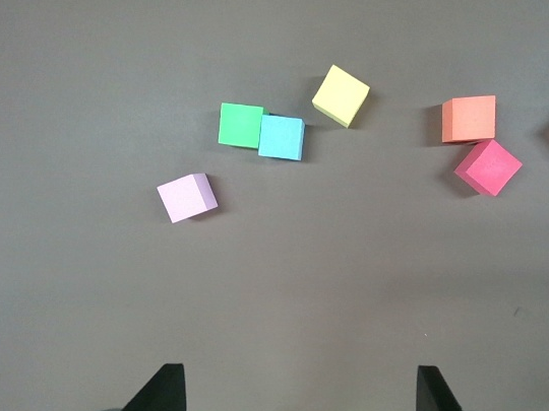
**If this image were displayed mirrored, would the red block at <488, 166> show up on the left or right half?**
Left.

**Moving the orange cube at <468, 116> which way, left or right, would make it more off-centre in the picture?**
Right.

